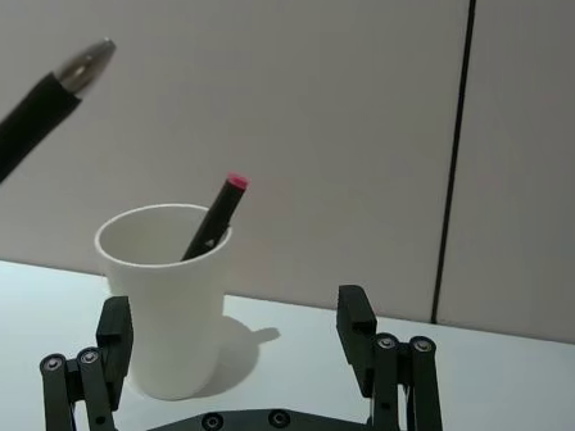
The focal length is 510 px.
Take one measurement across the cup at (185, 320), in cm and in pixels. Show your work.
Real span ≈ 13.1 cm
Opposite edges: (154, 206), (204, 386)
Span in the image = √((204 − 154)² + (386 − 206)²) = 187 px
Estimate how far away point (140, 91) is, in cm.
41.6
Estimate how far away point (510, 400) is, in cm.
33.4
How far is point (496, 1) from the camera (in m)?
0.320
